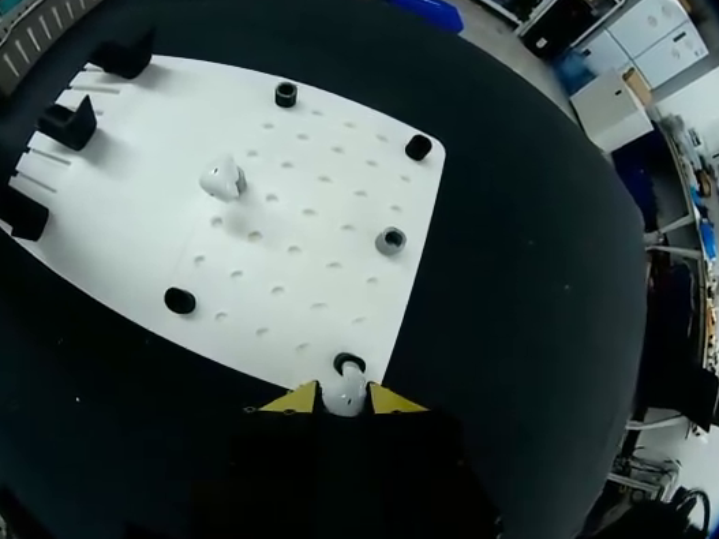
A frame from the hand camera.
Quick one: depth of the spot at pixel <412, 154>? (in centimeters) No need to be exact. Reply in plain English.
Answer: Looking through the camera, the spot at pixel <412, 154> is about 15 cm away.
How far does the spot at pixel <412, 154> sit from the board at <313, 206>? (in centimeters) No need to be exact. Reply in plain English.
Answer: The 3D distance between the board at <313, 206> and the spot at pixel <412, 154> comes to 6 cm.
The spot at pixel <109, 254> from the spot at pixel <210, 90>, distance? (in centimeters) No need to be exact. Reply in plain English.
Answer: The distance separating the spot at pixel <109, 254> and the spot at pixel <210, 90> is roughly 11 cm.
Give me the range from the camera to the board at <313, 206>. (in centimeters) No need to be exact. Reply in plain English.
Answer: The range from the camera to the board at <313, 206> is 14 cm.
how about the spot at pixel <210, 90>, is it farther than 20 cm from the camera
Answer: no
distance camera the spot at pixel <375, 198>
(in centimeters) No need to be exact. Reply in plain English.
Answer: From the lens, the spot at pixel <375, 198> is about 14 cm away.
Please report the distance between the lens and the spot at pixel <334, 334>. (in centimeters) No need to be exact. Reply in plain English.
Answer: Along the camera's viewing axis, the spot at pixel <334, 334> is 13 cm out.
